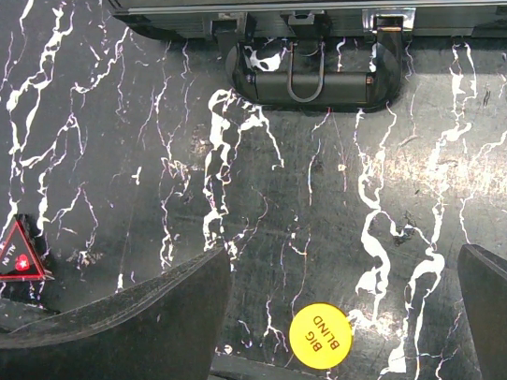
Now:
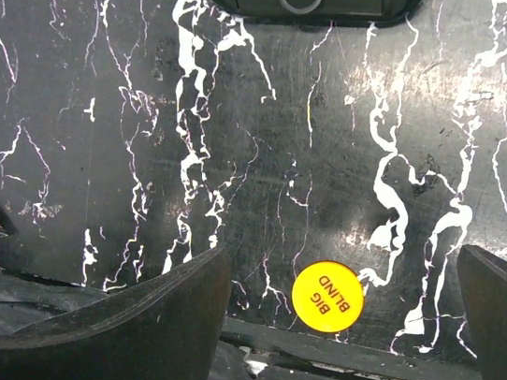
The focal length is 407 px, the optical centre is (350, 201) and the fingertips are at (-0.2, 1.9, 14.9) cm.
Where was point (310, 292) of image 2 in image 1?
[305, 331]
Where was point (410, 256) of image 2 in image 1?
[392, 299]
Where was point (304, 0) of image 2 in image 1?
[307, 92]
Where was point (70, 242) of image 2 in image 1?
[105, 285]
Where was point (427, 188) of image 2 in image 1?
[406, 239]
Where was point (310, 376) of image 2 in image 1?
out of view
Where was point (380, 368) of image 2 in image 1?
out of view
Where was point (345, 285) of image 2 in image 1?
[336, 324]
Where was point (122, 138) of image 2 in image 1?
[158, 198]
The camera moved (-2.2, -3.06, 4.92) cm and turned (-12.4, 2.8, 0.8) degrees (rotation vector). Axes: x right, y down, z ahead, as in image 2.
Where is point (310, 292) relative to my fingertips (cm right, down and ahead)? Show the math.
Same point in image 1: (305, 331)
Lens distortion: small
With the camera's turn undone = (305, 331) rotated by (12.4, -2.8, -0.8) degrees = (288, 240)
Disparity in y = 240 - 292 = -52 px
Pixels from centre = 240 - 201 = 39 px
Depth = (focal length × move down - pixels from centre × move ahead) / disparity = (407 × (-3.06) - 39 × 4.92) / (-52) = (-1245.42 - 191.88) / (-52) = -1437.3 / (-52) = 27.6 cm
Right of the camera = (x - centre x) × depth / focal length = (310 - 350) × 27.6 / 407 = -2.7 cm
Down from the camera = (y - centre y) × depth / focal length = (292 - 201) × 27.6 / 407 = 6.2 cm
From the fingertips = (right, down, depth) - fingertips = (-2.7, 6.2, 27.6) - (-0.2, 1.9, 14.9) = (-2.5, 4.3, 12.7) cm
Between the fingers? no
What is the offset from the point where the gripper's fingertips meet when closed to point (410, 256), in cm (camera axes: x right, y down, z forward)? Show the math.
Same point in image 1: (392, 299)
Lens distortion: small
With the camera's turn undone = (392, 299) rotated by (12.4, -2.8, -0.8) degrees = (372, 208)
Disparity in y = 208 - 256 = -48 px
Pixels from centre = 208 - 201 = 7 px
Depth = (focal length × move down - pixels from centre × move ahead) / disparity = (407 × (-3.06) - 7 × 4.92) / (-48) = (-1245.42 - 34.44) / (-48) = -1279.86 / (-48) = 26.7 cm
Right of the camera = (x - centre x) × depth / focal length = (410 - 350) × 26.7 / 407 = 3.9 cm
Down from the camera = (y - centre y) × depth / focal length = (256 - 201) × 26.7 / 407 = 3.6 cm
From the fingertips = (right, down, depth) - fingertips = (3.9, 3.6, 26.7) - (-0.2, 1.9, 14.9) = (4.1, 1.7, 11.8) cm
Between the fingers? no
